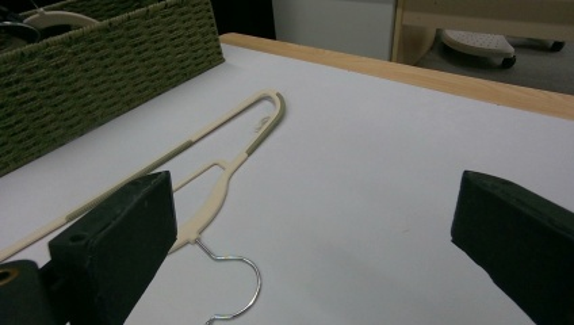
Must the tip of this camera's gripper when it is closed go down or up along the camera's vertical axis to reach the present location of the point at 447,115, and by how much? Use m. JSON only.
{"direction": "up", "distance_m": 0.059}

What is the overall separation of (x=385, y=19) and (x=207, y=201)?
55.65 inches

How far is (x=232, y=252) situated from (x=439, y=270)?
6.10 inches

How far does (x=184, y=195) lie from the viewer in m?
0.293

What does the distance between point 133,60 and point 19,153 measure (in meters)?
0.183

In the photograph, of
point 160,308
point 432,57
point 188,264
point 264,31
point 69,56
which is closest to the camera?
point 160,308

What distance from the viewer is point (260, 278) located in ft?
0.712

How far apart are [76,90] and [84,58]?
1.63 inches

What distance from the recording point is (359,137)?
32.5cm

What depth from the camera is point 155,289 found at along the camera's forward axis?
0.222 metres

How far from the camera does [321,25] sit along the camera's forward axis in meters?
1.603

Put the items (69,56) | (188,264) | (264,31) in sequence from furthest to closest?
(264,31) > (69,56) > (188,264)

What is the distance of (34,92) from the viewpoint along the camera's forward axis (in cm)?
34.5

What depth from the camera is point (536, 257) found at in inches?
2.66

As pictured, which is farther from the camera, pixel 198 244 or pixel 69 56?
pixel 69 56

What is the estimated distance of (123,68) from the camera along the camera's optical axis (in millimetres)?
411

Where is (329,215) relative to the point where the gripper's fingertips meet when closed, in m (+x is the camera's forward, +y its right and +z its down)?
(0.140, 0.028, 0.040)

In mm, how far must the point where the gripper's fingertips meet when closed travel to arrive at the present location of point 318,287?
127

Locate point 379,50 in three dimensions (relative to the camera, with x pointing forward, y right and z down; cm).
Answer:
(148.9, 47.4, -56.6)

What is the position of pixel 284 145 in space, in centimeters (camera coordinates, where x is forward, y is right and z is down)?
(33.2, -0.2, -1.9)

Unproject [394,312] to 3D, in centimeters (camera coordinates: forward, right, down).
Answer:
(18.9, 7.0, 9.7)

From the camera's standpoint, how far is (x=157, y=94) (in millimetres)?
461

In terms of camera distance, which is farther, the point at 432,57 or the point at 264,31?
the point at 432,57

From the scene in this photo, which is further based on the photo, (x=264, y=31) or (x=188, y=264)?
(x=264, y=31)

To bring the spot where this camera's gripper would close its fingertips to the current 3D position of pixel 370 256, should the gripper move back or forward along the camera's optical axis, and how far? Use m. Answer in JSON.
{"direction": "forward", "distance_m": 0.108}

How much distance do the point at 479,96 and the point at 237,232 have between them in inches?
14.03

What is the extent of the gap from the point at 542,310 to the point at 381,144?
0.254 m
